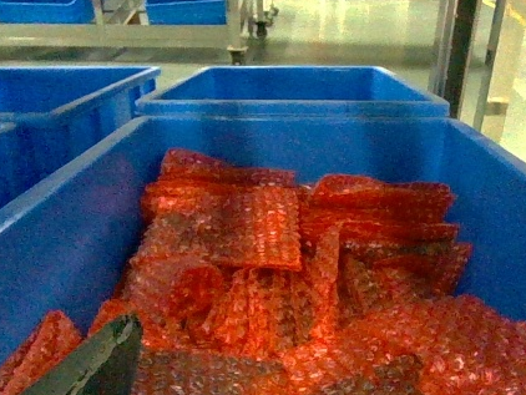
What's the straight-line gap from fingertip to the large blue crate at x=8, y=282?
(A) 23.0 centimeters (B) 35.8 centimeters
-> A
